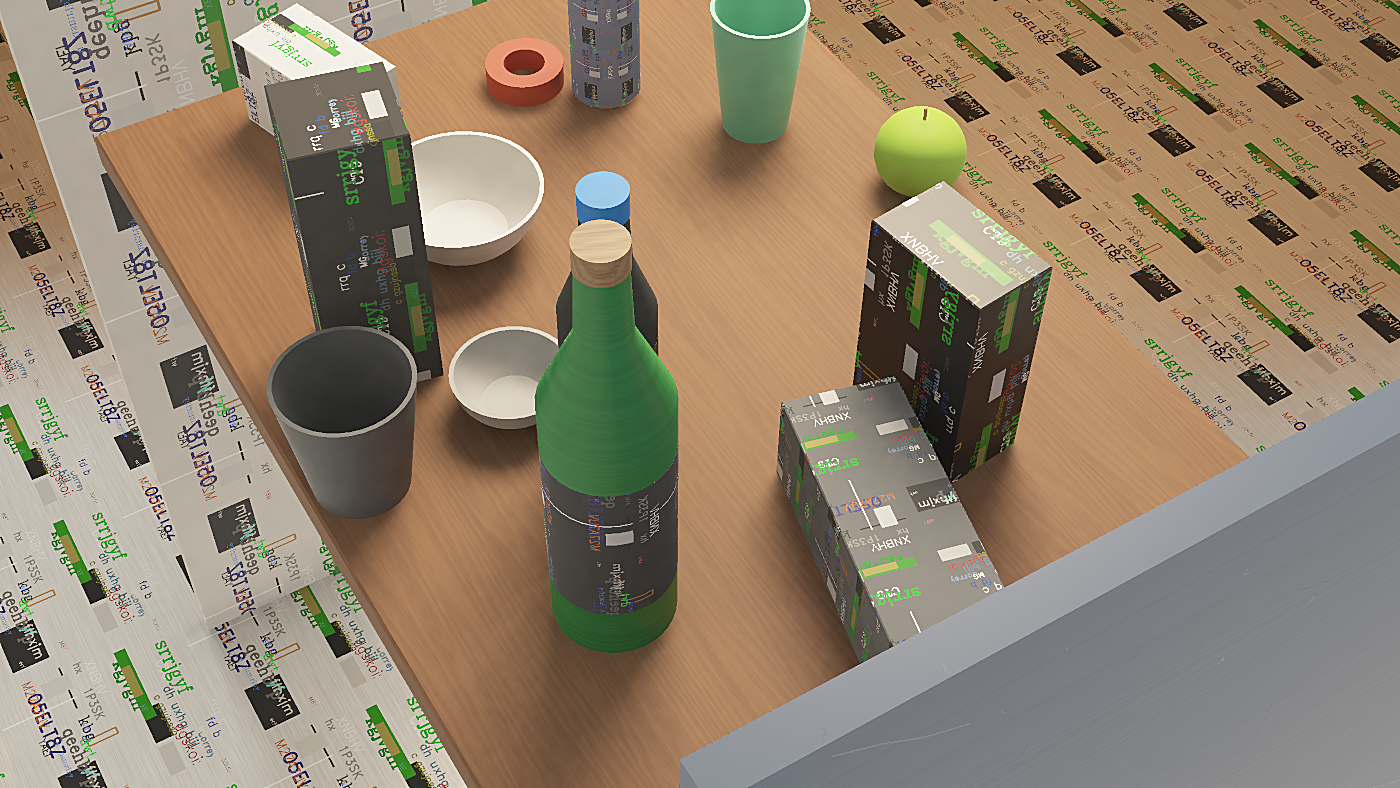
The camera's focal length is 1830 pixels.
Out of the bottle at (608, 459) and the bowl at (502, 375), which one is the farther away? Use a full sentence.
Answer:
Between the bottle at (608, 459) and the bowl at (502, 375), the greater distance from the camera belongs to the bowl.
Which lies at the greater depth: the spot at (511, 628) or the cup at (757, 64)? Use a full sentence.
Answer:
Looking at the spot at (511, 628) and the cup at (757, 64), the one further back is the cup at (757, 64).
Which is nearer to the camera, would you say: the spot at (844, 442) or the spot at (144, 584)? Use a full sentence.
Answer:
Of the two, the spot at (844, 442) and the spot at (144, 584), the one nearest the camera is the spot at (844, 442).
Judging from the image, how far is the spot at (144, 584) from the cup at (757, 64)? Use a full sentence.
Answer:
The 3D distance between the spot at (144, 584) and the cup at (757, 64) comes to 126 centimeters.
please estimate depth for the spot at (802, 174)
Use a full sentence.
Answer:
The camera sees the spot at (802, 174) at a depth of 136 centimeters.
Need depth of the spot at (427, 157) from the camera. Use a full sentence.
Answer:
The estimated depth of the spot at (427, 157) from the camera is 132 centimeters.
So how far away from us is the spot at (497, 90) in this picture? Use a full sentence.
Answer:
Seen from the camera, the spot at (497, 90) lies at a depth of 140 centimeters.
